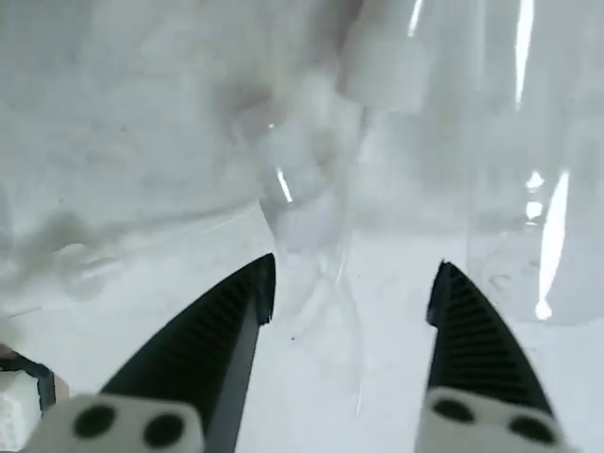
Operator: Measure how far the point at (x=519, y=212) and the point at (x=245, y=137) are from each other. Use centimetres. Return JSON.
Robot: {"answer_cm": 10}
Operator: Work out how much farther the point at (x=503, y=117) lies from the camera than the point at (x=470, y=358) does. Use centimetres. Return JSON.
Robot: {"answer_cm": 4}
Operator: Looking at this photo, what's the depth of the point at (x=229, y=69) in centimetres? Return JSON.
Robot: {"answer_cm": 13}
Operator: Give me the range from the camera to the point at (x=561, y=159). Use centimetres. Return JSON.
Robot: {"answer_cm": 13}
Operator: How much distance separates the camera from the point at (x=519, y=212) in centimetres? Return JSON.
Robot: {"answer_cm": 14}
